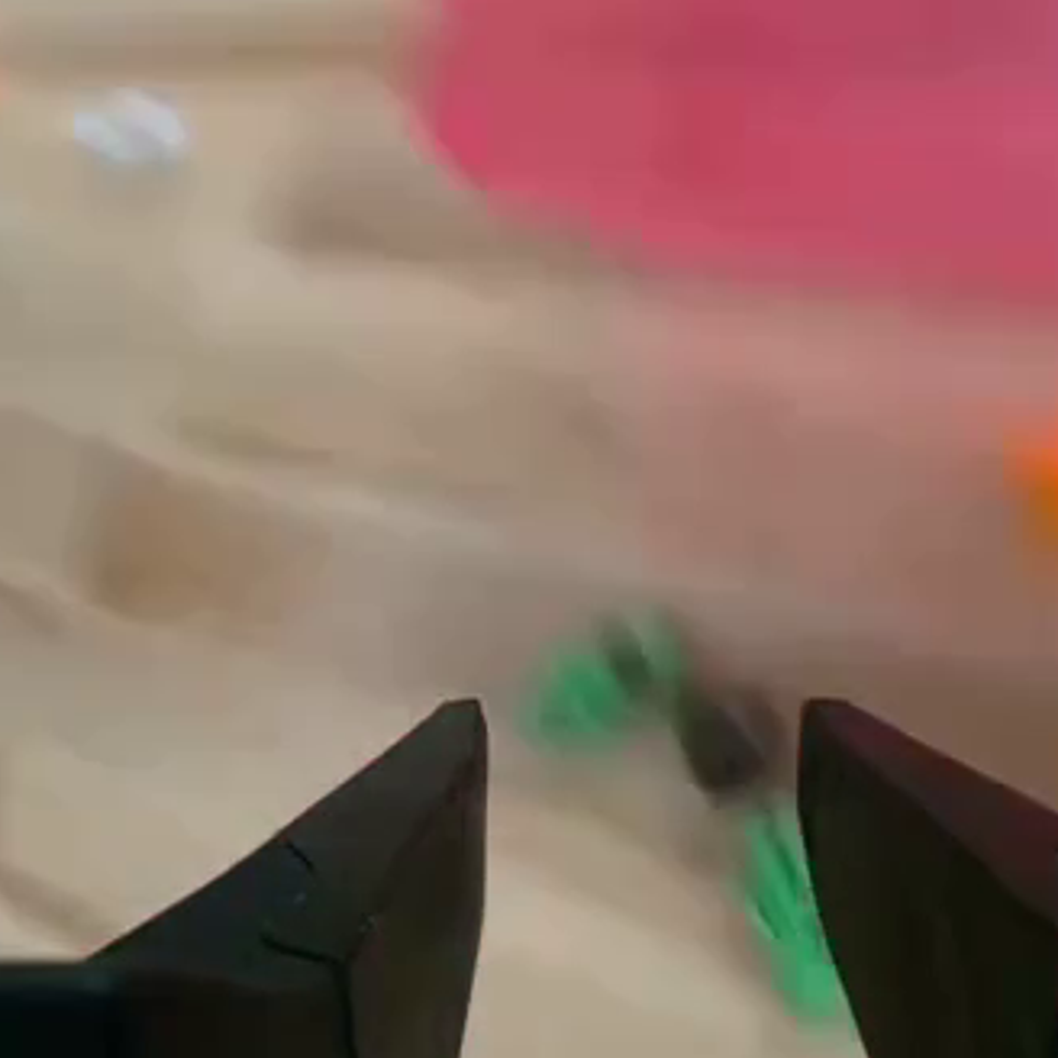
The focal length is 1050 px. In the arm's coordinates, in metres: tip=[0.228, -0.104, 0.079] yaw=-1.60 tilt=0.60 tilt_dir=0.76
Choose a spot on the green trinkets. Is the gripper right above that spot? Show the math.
Green trinkets: pixel (617, 685)
Going straight down, the gripper lands at: (831, 687)
Error right in the picture ≈ -0.039 m
Error up in the picture ≈ 0.000 m
Picture right, in the arm's axes = (cos(yaw), sin(yaw)) = (cos(-1.60), sin(-1.60)) = (-0.029, -1.000)
Picture up, in the arm's axes = (-sin(yaw), cos(yaw)) = (1.000, -0.029)
Move = error right × picture right + error up × picture up = -0.039 × (-0.029, -1.000) + 0.000 × (1.000, -0.029) = (0.001, 0.039) m
New position = tip + move = (0.228, -0.104) + (0.001, 0.039) = (0.229, -0.065) m
Length of the move = √(0.001² + 0.039²) = 0.039 m
Lined up (within 0.02 m)? 0.039 ≥ 0.02, so no
